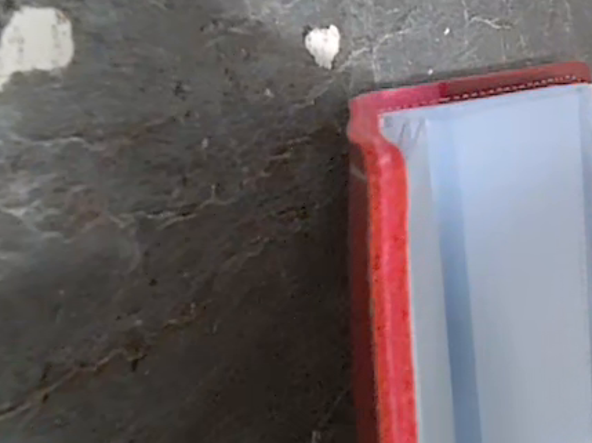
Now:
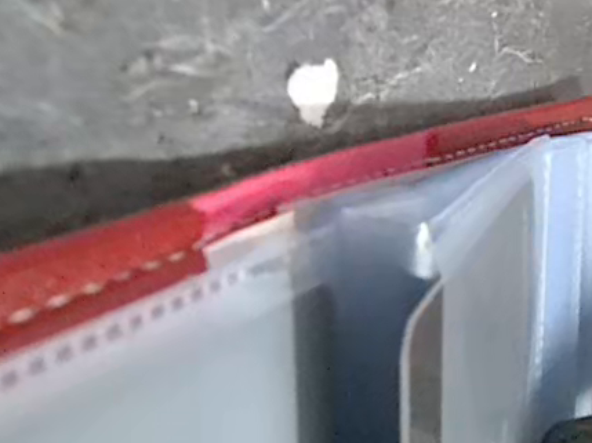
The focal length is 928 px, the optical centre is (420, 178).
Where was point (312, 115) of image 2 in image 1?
[323, 60]
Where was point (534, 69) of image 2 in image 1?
[503, 33]
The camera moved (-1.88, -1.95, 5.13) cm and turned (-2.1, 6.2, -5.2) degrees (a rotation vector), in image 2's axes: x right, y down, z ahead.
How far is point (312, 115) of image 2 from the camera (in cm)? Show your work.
Same point in image 1: (323, 60)
Lens distortion: small, but non-square pixels can throw off triangulation
Estimated depth ≈ 9.7 cm
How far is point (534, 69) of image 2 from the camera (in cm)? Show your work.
Same point in image 1: (503, 33)
Lens distortion: small, but non-square pixels can throw off triangulation
Estimated depth ≈ 14.6 cm
